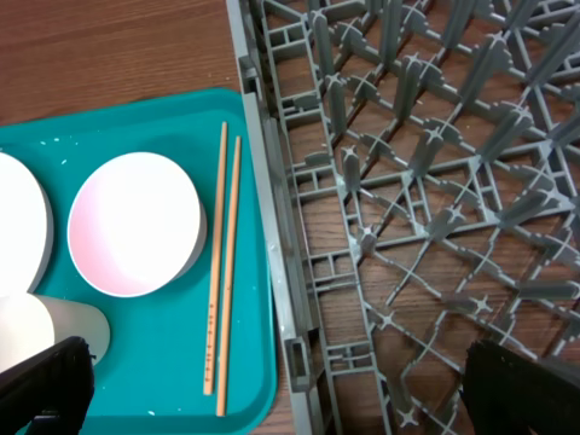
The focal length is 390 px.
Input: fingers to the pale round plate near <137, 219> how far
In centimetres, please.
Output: 29.7cm from the fingertips.
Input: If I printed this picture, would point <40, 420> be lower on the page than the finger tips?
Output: Yes.
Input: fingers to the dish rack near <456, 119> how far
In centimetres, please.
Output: 30.2cm from the fingertips.
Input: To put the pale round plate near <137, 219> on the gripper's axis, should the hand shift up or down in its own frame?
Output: Move the gripper down.
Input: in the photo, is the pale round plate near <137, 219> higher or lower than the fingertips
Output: In the photo, the pale round plate near <137, 219> appears higher than the fingertips.
